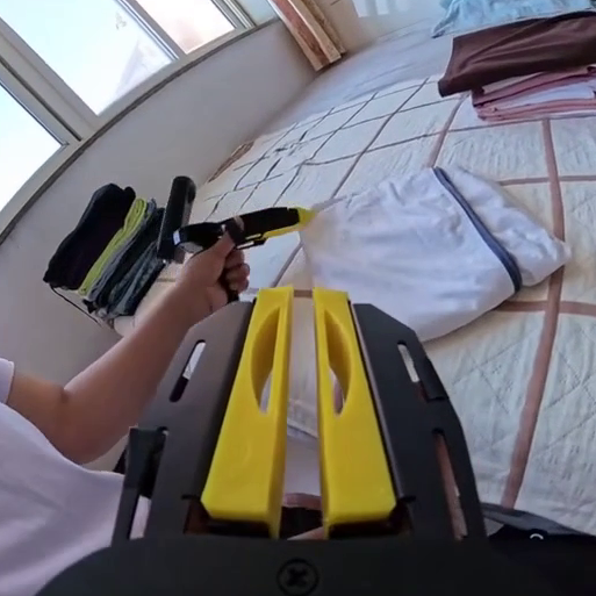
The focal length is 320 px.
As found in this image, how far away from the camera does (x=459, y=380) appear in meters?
0.250

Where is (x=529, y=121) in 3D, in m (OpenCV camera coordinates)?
(0.376, -0.305, 0.420)

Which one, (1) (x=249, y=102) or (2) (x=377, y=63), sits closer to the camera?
(2) (x=377, y=63)

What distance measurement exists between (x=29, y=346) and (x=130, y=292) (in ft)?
2.136

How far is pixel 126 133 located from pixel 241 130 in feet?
1.946

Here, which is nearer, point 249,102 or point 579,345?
point 579,345

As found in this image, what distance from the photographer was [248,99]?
1.622 m

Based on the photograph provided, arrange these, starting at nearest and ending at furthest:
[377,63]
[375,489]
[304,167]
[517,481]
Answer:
[375,489], [517,481], [304,167], [377,63]

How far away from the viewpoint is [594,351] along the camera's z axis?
0.188 metres

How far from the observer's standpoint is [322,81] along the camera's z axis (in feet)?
5.525

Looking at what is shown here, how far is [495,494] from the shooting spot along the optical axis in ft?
0.681

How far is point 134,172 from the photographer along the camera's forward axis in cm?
129.5

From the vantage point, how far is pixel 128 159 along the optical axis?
4.183 ft

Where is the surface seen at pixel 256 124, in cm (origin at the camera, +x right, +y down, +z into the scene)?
(-23.0, -95.0, 166.0)

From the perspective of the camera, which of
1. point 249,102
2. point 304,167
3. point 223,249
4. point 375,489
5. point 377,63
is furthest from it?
point 249,102

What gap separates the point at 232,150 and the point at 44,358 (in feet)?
4.303

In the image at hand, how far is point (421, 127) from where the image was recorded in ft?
1.980

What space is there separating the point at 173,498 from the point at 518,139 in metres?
0.580

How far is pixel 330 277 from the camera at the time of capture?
1.395ft

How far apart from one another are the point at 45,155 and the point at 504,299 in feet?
5.881

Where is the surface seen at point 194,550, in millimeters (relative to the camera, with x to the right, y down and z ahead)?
(-18, 42, 43)

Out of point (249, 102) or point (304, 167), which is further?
point (249, 102)

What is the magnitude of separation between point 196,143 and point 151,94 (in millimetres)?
336
